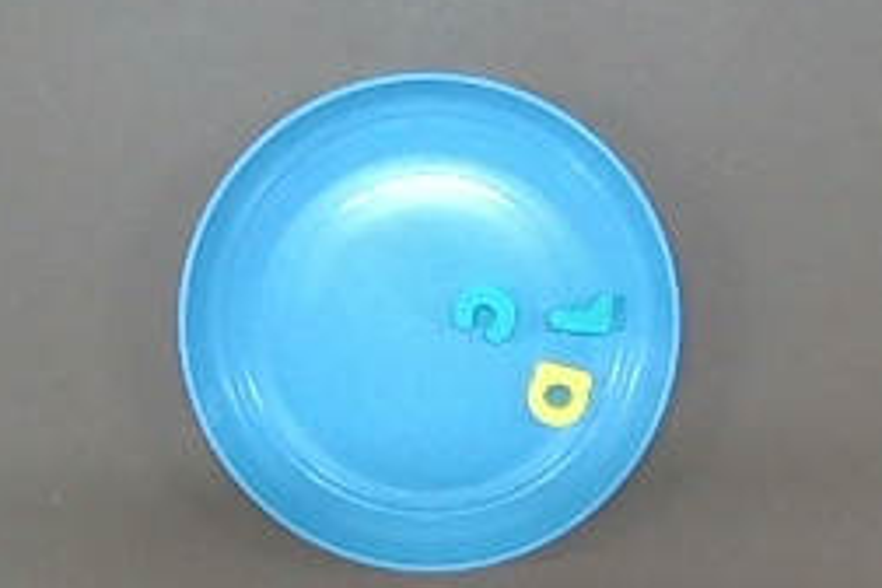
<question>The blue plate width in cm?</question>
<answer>About 19.9 cm.</answer>
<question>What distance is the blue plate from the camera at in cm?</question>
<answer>55.2 cm, roughly.</answer>
